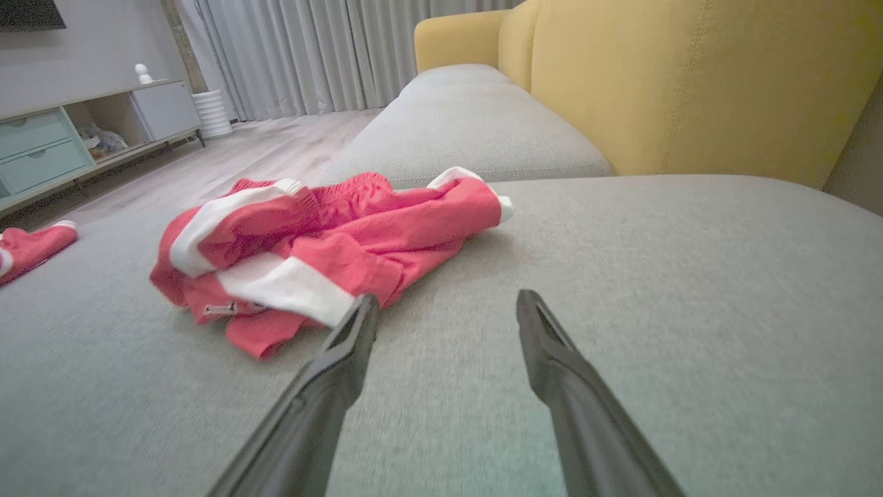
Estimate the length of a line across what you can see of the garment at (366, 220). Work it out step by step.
Physical span ≈ 24.3 cm
Edges: (172, 302), (475, 175)
Apparent span = sqrt((475 - 172)^2 + (302 - 175)^2) = 329 px
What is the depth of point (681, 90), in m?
0.479
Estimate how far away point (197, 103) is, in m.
2.743
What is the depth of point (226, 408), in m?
0.184
